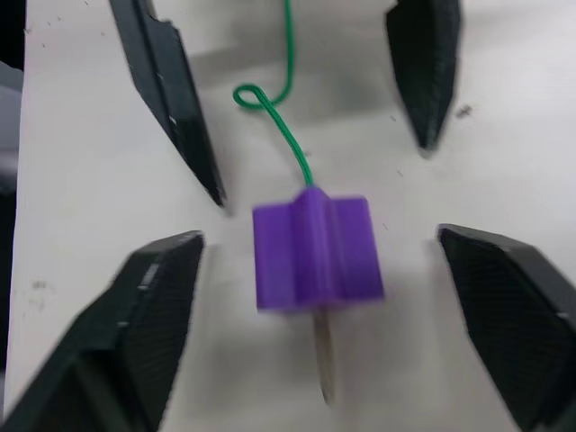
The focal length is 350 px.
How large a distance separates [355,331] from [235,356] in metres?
0.04

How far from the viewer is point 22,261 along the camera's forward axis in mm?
121

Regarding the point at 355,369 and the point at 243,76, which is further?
the point at 243,76

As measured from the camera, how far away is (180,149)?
10.8cm

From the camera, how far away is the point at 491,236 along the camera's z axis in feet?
0.28

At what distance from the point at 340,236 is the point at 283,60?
0.08m

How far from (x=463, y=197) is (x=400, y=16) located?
6.4cm

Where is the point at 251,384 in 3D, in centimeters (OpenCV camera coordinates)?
(-1.0, 4.8, 9.8)

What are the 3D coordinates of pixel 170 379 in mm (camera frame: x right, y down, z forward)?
(-26, 36, 77)

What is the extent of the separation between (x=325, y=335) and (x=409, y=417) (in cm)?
3.1

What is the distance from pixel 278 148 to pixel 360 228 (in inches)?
1.82

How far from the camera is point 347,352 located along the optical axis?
10.2cm

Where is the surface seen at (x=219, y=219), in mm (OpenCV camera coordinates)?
(-23, 2, 119)

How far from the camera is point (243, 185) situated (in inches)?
4.88

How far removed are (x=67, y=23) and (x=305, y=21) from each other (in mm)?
109

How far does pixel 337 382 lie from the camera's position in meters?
0.10

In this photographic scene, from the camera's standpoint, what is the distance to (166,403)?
0.07m

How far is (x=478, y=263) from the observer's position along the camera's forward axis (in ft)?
0.27

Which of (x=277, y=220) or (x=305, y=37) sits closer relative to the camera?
(x=277, y=220)

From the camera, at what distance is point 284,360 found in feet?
0.33
